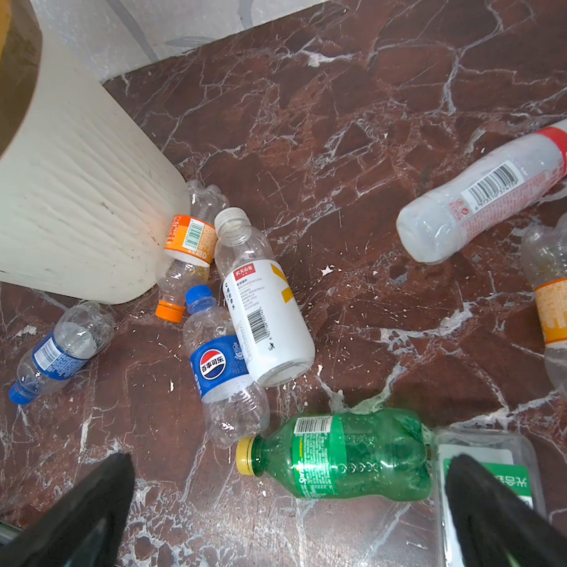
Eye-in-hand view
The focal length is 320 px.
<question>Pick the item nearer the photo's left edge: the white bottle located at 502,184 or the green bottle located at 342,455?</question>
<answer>the green bottle</answer>
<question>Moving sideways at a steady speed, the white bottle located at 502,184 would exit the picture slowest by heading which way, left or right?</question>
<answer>left</answer>
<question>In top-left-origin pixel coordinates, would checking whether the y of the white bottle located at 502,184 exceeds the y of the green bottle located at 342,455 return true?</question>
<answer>no</answer>
